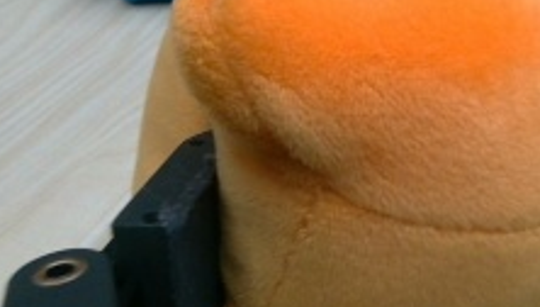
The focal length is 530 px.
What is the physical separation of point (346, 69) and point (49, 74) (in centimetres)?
24.7

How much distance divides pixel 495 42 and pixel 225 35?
0.106 ft

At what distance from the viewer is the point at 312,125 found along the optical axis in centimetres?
6.2

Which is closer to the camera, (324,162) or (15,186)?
(324,162)

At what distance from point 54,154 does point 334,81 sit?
0.660 feet

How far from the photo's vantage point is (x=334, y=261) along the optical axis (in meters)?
0.066

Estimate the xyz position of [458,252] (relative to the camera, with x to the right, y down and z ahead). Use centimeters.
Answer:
(2.3, 1.2, 6.2)

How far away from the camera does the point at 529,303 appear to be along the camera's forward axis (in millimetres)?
65

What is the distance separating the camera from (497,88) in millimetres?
59

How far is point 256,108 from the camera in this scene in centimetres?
6.4

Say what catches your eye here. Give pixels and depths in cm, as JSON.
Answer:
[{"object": "plush toy", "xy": [392, 137], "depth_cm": 6.0}]

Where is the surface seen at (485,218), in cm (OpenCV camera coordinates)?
(2.6, 0.8, 6.1)

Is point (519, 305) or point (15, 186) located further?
point (15, 186)

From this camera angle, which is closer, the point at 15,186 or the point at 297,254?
the point at 297,254

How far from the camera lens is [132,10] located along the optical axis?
31.6cm

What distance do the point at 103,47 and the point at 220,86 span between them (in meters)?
0.245

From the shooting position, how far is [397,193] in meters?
0.062

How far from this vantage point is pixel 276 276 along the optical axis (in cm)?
7.2
